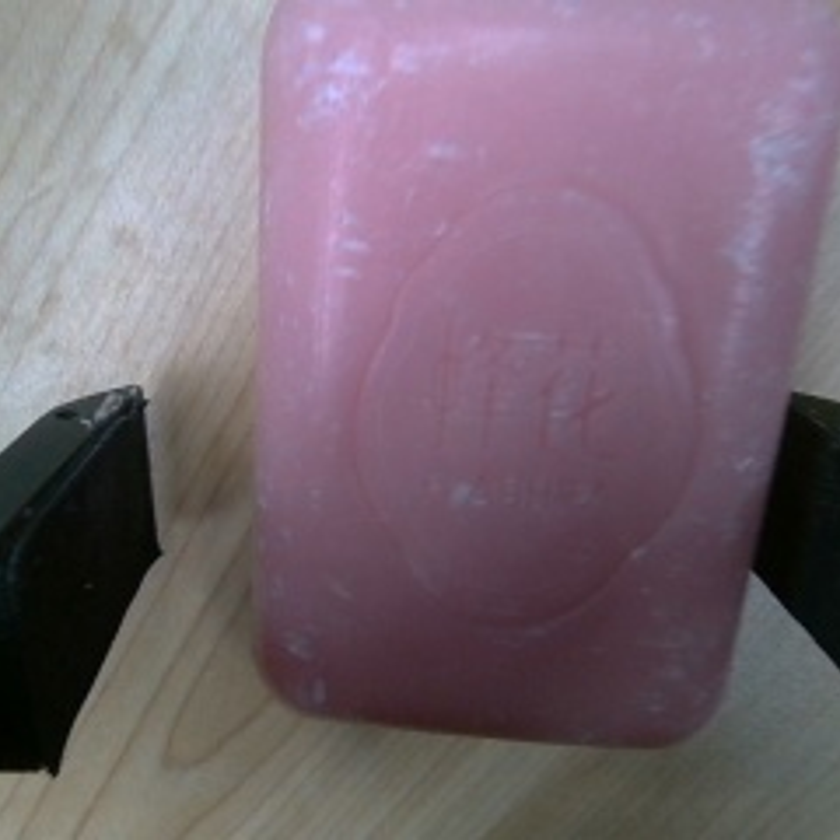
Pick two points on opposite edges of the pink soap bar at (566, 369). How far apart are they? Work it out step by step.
Physical size ≈ 4.6 cm
Edges: (259, 363), (787, 374)
Size in the image = √((787 − 259)² + (374 − 363)²) = 528 px
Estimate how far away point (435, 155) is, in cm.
6.1
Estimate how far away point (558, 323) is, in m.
0.063
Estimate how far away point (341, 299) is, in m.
0.065
